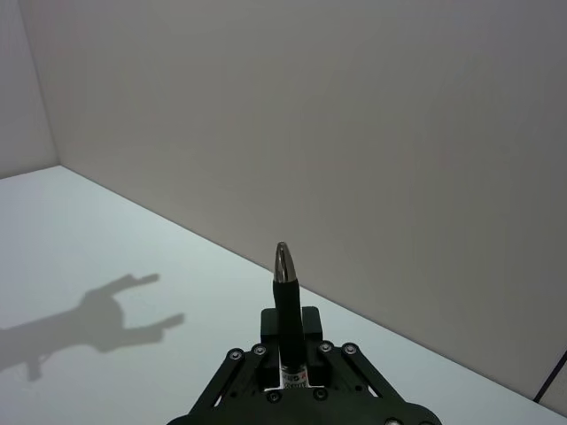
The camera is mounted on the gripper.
<question>Do you think the spot at pixel (499, 202) or the spot at pixel (527, 398) is closer to the camera?</question>
<answer>The spot at pixel (499, 202) is closest.</answer>
<question>Do you think the spot at pixel (193, 46) or the spot at pixel (312, 66) is closer to the camera?</question>
<answer>The spot at pixel (312, 66) is closest.</answer>
<question>Do you think the spot at pixel (533, 338) or the spot at pixel (58, 232) is closer to the camera?</question>
<answer>The spot at pixel (533, 338) is closest.</answer>
<question>Report the point-to-point distance between the spot at pixel (312, 66) and the spot at pixel (193, 46).</question>
<answer>Around 185 millimetres.</answer>
